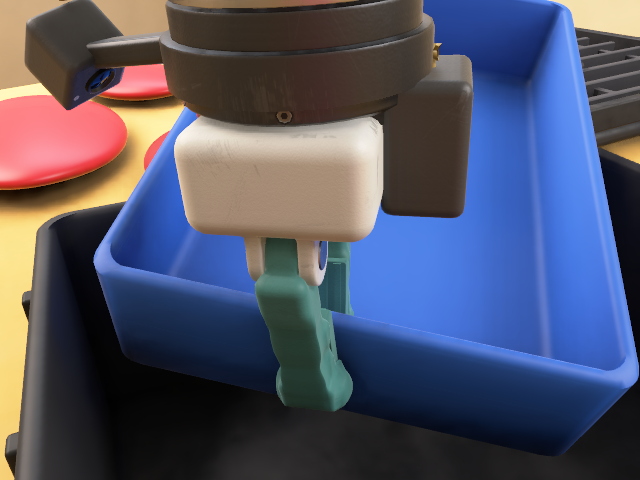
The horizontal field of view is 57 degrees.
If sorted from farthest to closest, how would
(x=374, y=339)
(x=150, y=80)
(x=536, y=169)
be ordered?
(x=150, y=80) → (x=536, y=169) → (x=374, y=339)

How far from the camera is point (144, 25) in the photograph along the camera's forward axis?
2465mm

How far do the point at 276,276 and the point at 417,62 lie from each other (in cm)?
6.2

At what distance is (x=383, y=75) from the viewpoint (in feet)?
0.42

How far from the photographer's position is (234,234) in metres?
0.14

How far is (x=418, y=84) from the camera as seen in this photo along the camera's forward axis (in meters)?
0.14

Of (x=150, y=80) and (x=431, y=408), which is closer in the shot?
(x=431, y=408)

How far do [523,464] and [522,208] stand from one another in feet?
0.42

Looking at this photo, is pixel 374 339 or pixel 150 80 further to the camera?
pixel 150 80

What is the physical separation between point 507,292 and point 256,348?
12.6 centimetres

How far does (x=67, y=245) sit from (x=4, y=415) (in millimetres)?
135

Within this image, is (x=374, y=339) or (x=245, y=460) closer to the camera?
(x=374, y=339)

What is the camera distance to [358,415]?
1.066 feet

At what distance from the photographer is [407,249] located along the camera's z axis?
11.00 inches

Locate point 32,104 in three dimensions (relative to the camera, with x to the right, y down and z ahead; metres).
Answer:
(-0.373, -0.176, 0.758)

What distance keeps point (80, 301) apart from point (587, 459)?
26.9 cm

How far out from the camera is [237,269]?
263mm

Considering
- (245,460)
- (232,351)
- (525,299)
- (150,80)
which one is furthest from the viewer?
(150,80)

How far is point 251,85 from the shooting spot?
4.91 inches

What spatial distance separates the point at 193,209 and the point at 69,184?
578 mm

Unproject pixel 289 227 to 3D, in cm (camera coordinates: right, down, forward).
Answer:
(-0.7, -0.3, 13.8)

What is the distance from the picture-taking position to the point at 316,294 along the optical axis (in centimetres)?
15.9

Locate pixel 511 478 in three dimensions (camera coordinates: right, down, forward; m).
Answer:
(0.093, 0.116, 0.285)
